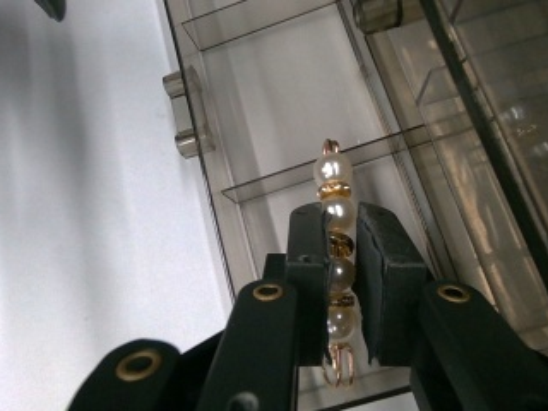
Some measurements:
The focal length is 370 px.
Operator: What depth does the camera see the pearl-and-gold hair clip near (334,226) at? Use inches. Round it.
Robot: 4 inches
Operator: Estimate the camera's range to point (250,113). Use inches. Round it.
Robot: 6 inches
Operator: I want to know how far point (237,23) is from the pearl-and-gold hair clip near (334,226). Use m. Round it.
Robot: 0.11 meters
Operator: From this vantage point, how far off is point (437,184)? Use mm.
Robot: 131 millimeters
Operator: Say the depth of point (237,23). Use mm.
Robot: 165 millimeters
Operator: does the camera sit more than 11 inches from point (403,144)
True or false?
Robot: false
